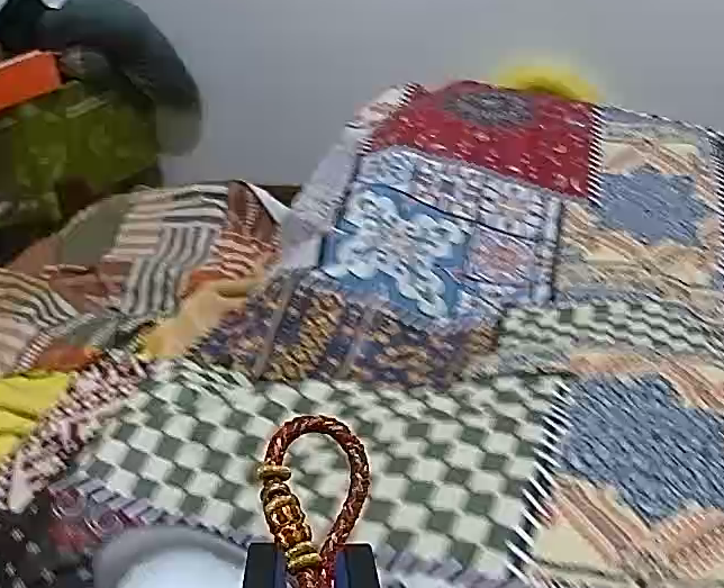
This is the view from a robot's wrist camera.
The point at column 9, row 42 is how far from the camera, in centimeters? The camera is 136 cm from the point at column 9, row 42.
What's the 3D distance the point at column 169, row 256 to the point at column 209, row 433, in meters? I get 0.73 m.
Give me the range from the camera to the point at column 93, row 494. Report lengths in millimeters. Close to 342 mm.
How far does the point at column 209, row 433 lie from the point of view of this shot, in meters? Its depth is about 0.38 m.
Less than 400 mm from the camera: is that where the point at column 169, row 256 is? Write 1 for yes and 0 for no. 0
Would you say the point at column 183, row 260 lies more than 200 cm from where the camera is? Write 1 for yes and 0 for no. 0
